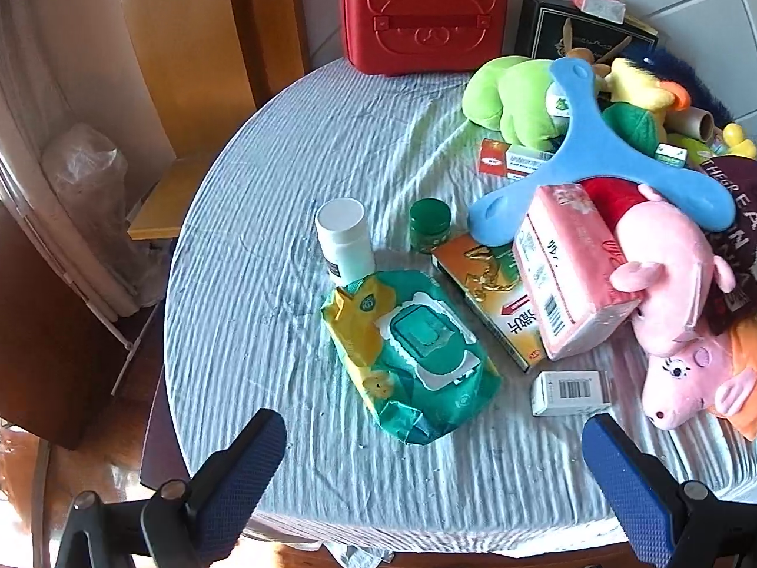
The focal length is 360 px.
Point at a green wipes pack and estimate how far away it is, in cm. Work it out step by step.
Location: (419, 369)
Edges: (354, 383), (460, 321)
Apparent size = sqrt((460 - 354)^2 + (383 - 321)^2) = 123 px
True size: about 9.9 cm
Distance = focal length * true size / apparent size = 360 * 9.9 / 123 = 29.0 cm
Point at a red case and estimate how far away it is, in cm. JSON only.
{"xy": [413, 16], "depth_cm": 47.6}
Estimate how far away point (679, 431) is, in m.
0.274
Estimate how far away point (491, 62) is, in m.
0.433
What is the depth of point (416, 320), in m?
0.303
